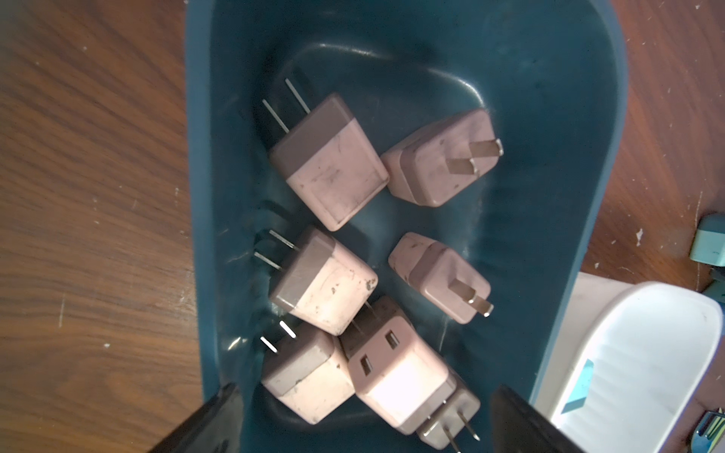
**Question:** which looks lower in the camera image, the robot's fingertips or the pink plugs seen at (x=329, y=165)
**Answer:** the robot's fingertips

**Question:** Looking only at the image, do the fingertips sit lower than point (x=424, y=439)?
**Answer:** no

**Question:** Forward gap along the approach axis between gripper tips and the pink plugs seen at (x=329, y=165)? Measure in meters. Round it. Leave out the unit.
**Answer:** 0.05

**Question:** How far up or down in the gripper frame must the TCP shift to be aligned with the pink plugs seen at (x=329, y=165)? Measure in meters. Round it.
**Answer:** 0.06 up

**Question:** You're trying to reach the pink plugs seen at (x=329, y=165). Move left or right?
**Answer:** left

